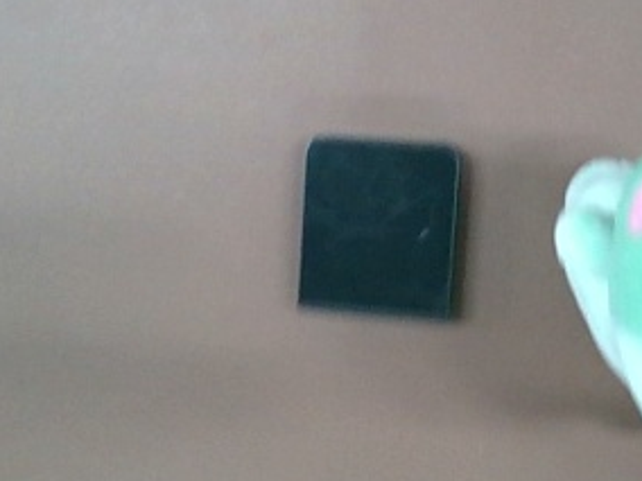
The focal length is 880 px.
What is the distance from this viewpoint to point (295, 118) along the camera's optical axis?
41.6 centimetres

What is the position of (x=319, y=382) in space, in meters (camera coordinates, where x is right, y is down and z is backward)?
(0.001, 0.069, -0.431)

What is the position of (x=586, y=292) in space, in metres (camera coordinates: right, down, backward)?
(0.097, 0.019, -0.311)

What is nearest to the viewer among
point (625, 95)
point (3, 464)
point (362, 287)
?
point (625, 95)

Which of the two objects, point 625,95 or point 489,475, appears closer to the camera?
point 625,95

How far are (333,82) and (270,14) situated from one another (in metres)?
0.043

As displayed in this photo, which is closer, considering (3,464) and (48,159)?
(48,159)

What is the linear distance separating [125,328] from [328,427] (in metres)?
0.112

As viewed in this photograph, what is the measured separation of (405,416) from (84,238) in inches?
7.09

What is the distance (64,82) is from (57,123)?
0.066ft

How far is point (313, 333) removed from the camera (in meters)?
0.428

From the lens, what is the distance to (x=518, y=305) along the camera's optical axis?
0.404 m

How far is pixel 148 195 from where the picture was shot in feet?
1.437

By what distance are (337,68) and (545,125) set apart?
0.100 meters

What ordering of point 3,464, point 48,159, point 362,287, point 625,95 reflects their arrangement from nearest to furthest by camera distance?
point 625,95 < point 362,287 < point 48,159 < point 3,464

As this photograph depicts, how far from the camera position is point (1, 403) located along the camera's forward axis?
47.2 centimetres

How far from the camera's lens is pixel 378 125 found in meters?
0.407

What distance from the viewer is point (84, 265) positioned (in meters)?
0.451

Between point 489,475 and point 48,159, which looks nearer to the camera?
point 489,475

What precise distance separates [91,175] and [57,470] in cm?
15.4

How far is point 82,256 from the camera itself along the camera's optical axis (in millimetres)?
450

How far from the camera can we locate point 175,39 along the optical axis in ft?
1.390

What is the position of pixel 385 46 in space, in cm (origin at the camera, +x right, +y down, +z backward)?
(3.0, -9.0, -40.1)
